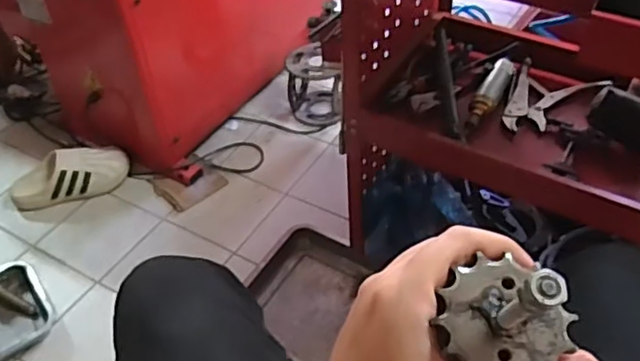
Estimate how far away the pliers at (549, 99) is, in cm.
100.6
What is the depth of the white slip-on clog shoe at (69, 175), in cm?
141.0
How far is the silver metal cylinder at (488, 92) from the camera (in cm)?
101.0
